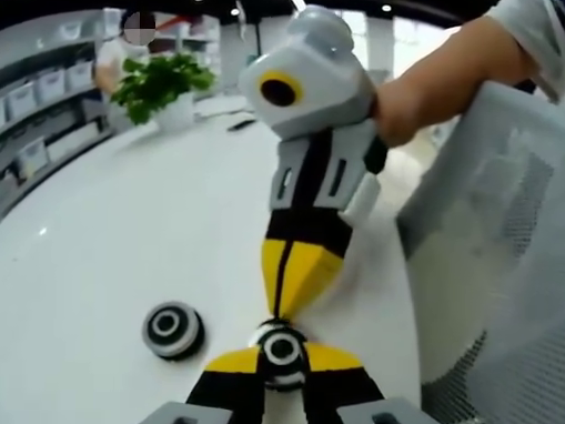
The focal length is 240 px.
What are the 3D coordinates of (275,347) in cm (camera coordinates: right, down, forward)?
(-0.4, 7.8, 12.0)

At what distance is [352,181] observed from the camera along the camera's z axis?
0.126 metres

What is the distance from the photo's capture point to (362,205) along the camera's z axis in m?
0.129

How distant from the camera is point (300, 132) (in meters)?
0.159

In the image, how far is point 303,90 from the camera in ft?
0.383

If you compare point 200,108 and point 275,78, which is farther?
point 200,108

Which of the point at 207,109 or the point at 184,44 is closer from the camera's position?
the point at 207,109

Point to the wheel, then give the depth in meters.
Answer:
[281,349], 0.120 meters

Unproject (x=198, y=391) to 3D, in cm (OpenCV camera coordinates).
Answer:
(-2.8, 5.8, 5.8)

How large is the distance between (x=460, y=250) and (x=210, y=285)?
0.225 m

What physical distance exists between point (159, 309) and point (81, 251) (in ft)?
0.650

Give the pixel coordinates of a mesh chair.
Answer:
(493, 244)

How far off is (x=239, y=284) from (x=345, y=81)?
0.526 ft

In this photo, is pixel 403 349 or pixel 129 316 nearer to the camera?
pixel 403 349

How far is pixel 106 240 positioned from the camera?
241 mm

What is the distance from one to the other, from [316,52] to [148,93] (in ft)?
2.354

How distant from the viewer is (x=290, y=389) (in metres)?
0.107

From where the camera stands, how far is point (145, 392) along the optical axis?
100 millimetres

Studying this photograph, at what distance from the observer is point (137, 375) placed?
110 mm
